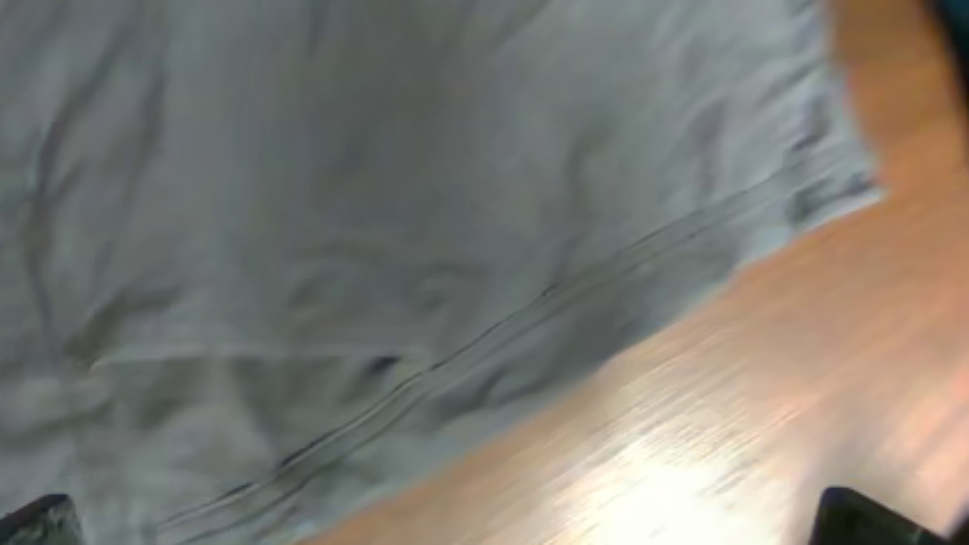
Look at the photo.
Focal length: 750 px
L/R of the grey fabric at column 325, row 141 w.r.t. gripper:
Left.
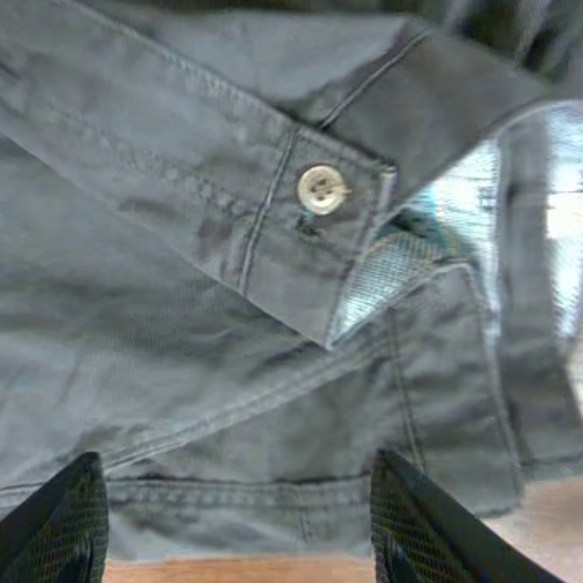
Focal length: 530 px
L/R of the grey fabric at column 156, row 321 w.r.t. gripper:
Left.
